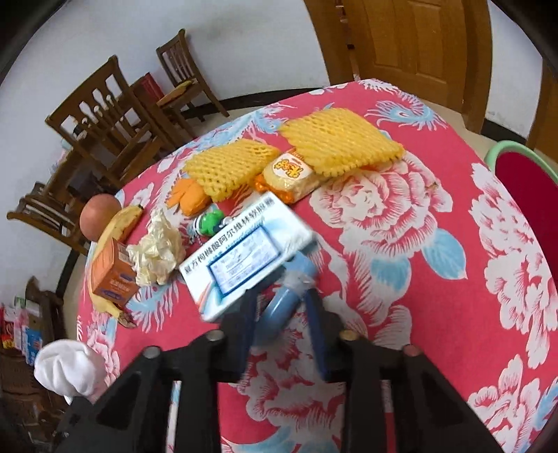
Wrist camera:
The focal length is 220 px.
distance the white-blue medicine box at column 244, row 258 to pixel column 348, row 275: 68 millimeters
distance the blue cylinder at column 282, row 303 to the orange snack packet at column 289, row 176: 93 millimeters
distance pixel column 382, row 195 to pixel column 264, row 87: 1599 millimeters
